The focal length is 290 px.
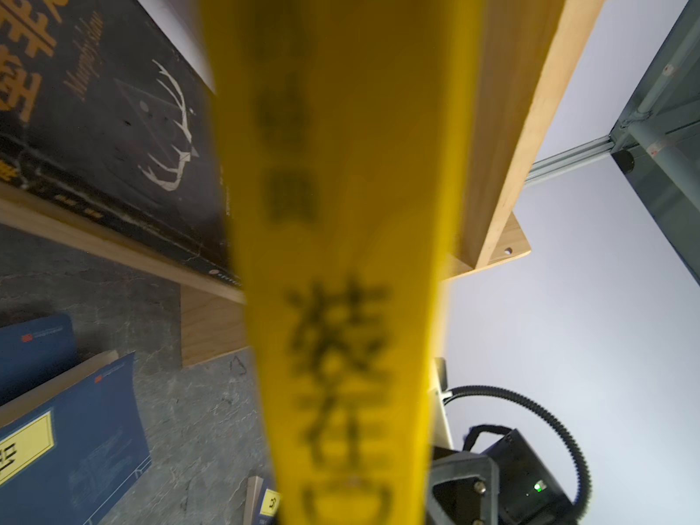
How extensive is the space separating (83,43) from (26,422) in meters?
0.249

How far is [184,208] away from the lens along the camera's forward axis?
175 mm

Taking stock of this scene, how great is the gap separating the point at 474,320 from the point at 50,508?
2.501ft

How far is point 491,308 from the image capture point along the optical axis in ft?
2.471

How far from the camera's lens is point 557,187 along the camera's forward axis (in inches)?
31.35

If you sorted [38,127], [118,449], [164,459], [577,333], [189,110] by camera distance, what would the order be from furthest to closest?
1. [577,333]
2. [164,459]
3. [118,449]
4. [189,110]
5. [38,127]

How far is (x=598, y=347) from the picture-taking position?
671mm

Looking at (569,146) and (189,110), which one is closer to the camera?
(189,110)

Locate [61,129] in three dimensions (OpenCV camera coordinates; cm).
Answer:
(-11.8, -5.0, 11.7)

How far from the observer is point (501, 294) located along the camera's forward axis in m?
0.756

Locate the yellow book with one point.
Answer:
[341, 228]

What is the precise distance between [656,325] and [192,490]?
919 millimetres

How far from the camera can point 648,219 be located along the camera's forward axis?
0.718m

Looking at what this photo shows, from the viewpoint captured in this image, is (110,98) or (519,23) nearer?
(519,23)

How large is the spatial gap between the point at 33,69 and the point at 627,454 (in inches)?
37.16

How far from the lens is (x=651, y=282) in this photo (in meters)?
0.678

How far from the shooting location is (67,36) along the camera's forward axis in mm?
130

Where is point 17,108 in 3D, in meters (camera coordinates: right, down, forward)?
(-0.120, -0.052, 0.104)
